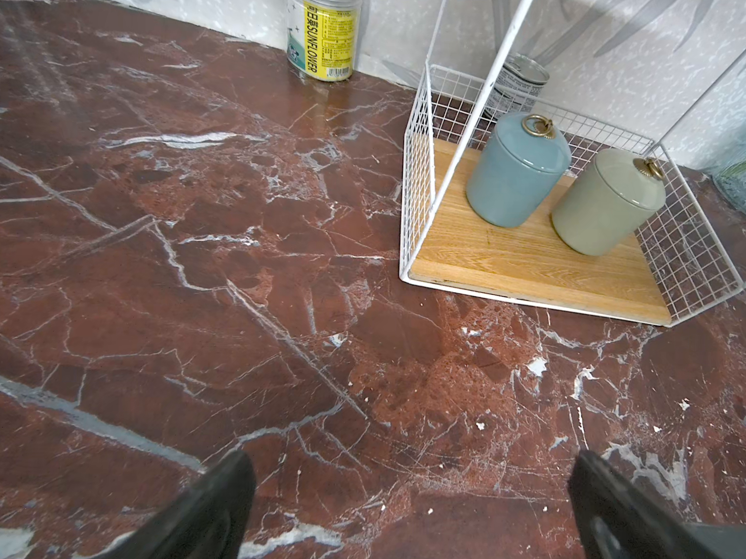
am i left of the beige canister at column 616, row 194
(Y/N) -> Y.
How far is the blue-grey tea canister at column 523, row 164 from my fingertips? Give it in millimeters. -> 249 mm.
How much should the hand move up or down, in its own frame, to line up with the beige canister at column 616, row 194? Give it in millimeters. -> Up 26 mm.
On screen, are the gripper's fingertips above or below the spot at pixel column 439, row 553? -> Above.
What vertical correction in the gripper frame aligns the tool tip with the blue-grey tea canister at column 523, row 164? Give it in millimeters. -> Up 51 mm.
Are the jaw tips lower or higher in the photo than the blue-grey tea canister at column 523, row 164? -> Lower.
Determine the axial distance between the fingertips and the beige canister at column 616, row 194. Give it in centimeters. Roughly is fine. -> 23 cm.
